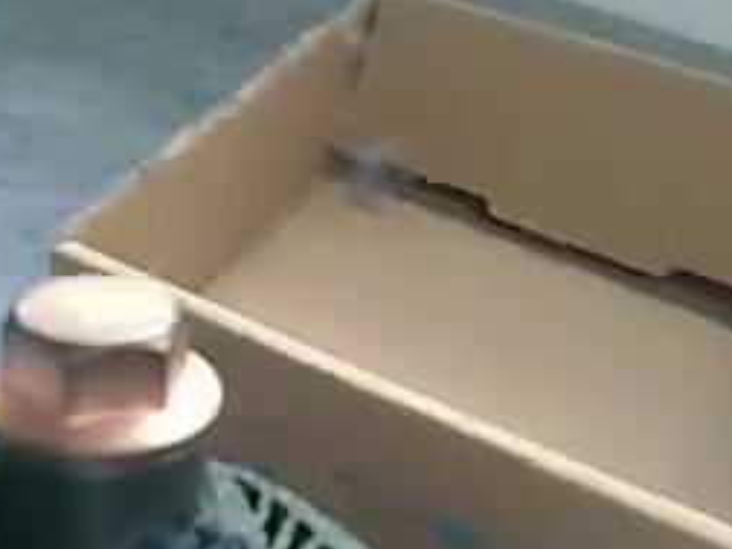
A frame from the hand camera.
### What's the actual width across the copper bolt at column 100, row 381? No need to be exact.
roughly 0.02 m

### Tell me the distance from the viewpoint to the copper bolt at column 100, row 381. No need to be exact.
Looks like 0.10 m.

